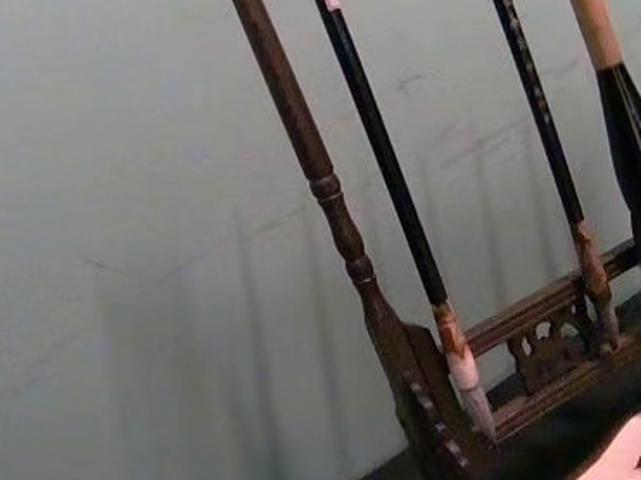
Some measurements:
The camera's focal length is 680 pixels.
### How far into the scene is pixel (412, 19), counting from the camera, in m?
Somewhere near 0.402 meters.

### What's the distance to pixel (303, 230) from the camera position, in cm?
Its depth is about 40.0 centimeters.

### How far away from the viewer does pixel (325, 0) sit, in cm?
I'd estimate 24.7 centimeters.

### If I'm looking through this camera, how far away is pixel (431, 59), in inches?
It's about 16.1 inches away.

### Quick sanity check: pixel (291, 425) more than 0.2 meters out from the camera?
Yes

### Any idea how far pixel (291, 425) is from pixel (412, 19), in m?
It's about 0.249 meters.

